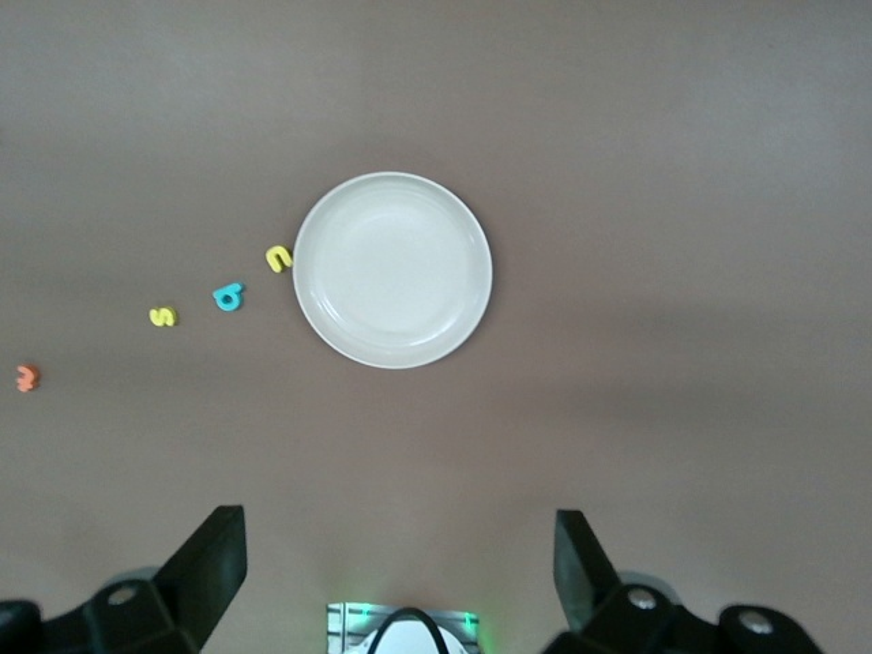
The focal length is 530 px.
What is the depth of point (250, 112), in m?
0.510
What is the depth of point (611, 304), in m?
0.557
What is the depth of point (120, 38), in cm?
49.3
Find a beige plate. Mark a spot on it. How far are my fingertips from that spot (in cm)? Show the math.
Where the fingertips would meet: at (404, 521), depth ≈ 16.4 cm
Beige plate: at (393, 269), depth ≈ 54.7 cm
Forward = object depth − fingertip depth = 54.7 − 16.4 = 38.3 cm
Right of the fingertips ≈ -3.7 cm
Down from the fingertips ≈ -12.2 cm
Total distance = √(forward² + right² + down²) = √(38.3² + (-3.7)² + (-12.2)²) = 40.4 cm
